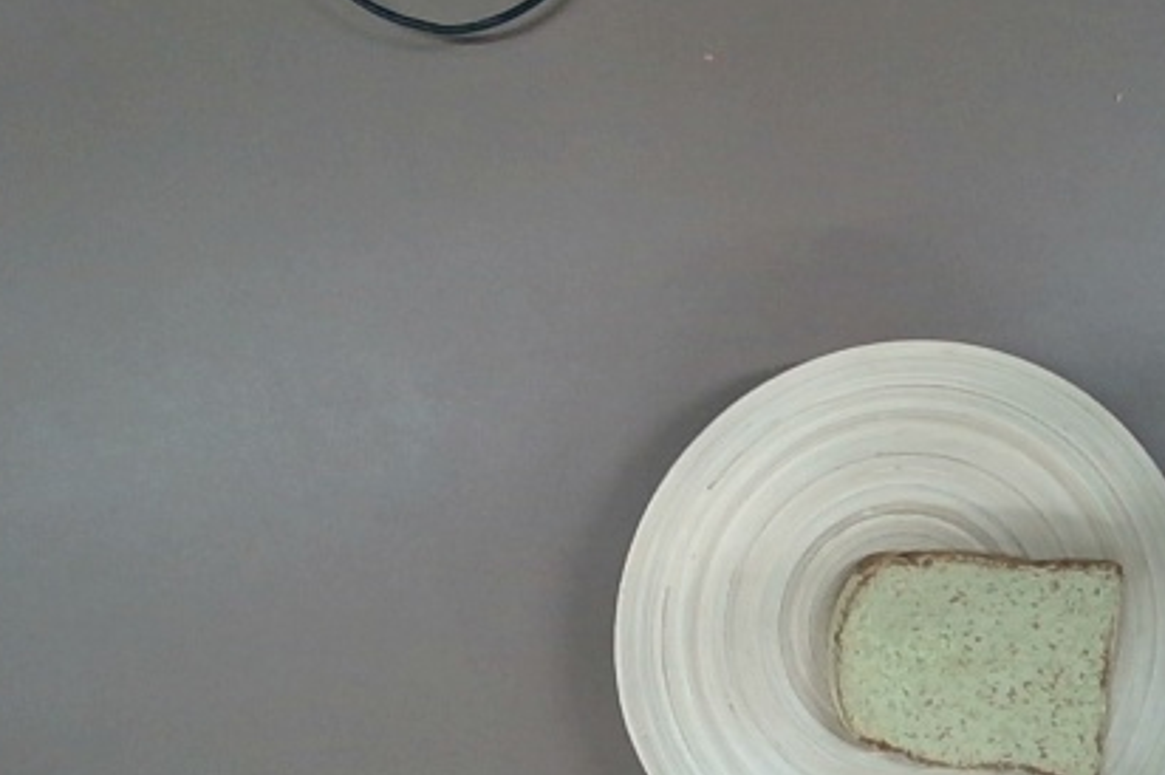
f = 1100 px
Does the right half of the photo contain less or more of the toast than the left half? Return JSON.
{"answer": "more"}
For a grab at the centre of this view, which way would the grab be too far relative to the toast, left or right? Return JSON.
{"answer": "left"}
